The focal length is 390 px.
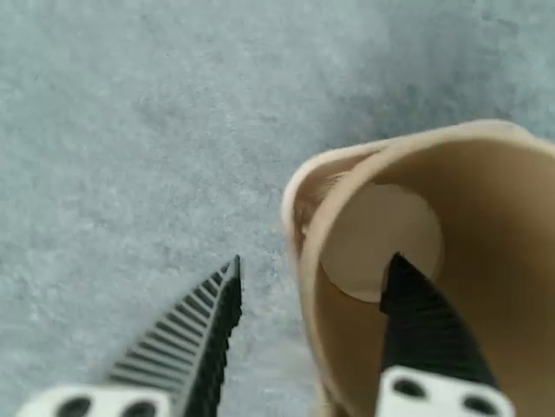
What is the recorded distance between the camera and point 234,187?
0.854 ft

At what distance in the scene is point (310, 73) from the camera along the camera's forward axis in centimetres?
25.2

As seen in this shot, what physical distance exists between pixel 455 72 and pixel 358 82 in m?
0.060

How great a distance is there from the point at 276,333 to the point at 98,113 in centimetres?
18.9

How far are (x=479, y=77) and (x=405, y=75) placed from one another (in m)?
0.046

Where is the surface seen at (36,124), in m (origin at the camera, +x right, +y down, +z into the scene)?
(-0.157, -0.055, 0.266)

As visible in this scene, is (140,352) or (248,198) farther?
(248,198)

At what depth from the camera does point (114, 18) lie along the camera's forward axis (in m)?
0.257

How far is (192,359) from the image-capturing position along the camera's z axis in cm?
8.6

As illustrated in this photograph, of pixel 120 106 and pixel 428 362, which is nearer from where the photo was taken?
pixel 428 362

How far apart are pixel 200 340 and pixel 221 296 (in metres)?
0.018

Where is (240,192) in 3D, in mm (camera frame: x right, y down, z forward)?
(-20, -9, 260)

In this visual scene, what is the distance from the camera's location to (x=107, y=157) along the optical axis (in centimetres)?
26.2

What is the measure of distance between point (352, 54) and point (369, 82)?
0.021 metres

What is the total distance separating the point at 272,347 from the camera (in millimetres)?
269

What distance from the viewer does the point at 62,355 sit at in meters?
0.278

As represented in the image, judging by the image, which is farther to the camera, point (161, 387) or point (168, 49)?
point (168, 49)

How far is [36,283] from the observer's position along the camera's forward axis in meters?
0.272

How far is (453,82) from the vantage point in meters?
0.248

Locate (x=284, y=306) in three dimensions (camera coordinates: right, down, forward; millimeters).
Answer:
(9, 68, 269)

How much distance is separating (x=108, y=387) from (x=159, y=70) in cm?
22.2
